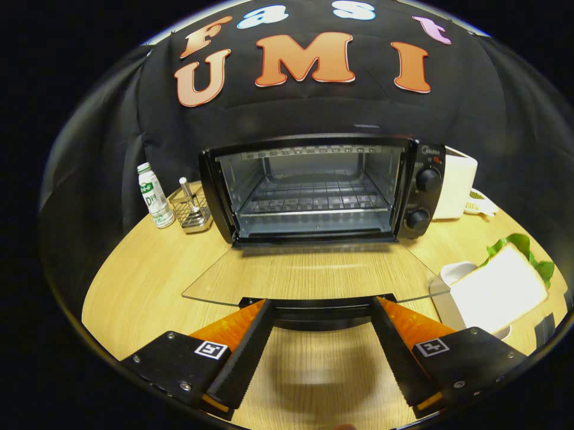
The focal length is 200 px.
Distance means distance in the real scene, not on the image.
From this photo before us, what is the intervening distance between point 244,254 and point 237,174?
14.8 cm

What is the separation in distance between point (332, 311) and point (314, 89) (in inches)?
27.37

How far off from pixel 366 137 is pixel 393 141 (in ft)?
0.11

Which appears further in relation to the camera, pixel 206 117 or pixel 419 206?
pixel 206 117

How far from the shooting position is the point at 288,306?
144 mm

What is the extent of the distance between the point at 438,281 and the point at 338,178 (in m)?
0.32

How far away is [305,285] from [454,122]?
835 mm

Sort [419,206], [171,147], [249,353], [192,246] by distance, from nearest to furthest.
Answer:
[249,353] < [419,206] < [192,246] < [171,147]

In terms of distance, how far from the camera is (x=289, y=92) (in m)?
0.55

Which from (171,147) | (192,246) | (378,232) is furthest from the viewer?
(171,147)

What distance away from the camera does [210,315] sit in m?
0.22

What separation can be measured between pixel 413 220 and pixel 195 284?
349 millimetres

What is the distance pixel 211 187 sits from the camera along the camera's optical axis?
25.0 cm

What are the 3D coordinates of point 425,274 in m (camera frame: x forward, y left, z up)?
(0.216, -0.194, -0.098)

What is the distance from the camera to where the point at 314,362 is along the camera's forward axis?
15.1cm

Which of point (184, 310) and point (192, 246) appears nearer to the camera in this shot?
point (184, 310)

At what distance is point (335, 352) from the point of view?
0.516ft

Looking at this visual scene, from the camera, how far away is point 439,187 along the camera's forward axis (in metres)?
0.20

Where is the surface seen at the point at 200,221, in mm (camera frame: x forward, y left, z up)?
(379, 182, -14)

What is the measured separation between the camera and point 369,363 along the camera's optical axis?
135mm

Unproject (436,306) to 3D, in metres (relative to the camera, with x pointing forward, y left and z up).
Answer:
(0.165, -0.181, -0.133)

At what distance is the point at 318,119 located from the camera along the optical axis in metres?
0.59
